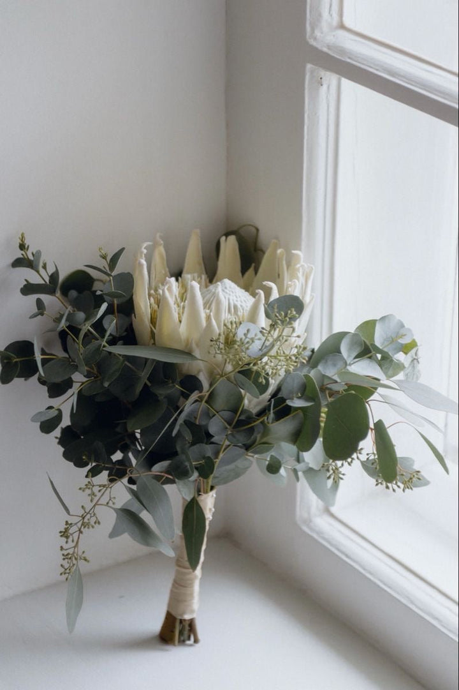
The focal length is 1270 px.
| estimated depth of the dark green leaf at (x=153, y=352) | 1.07m. |
| the cream ribbon wrap at (x=185, y=574) depth from viewpoint | 1.22m. |
| closer one (the white protea flower at (x=211, y=301), the point at (x=127, y=579)) | The white protea flower at (x=211, y=301). |
| dist the white protea flower at (x=211, y=301) to the cream ribbon wrap at (x=185, y=574) | 0.27m. |
| the round green leaf at (x=345, y=426) depth from viewpoint | 1.05m. |
| sensor-to-point at (x=223, y=193) distance | 1.31m. |
| range the round green leaf at (x=345, y=426) to the dark green leaf at (x=153, y=352) | 0.17m. |
| the point at (x=292, y=93) depth from viewpoint | 1.19m. |
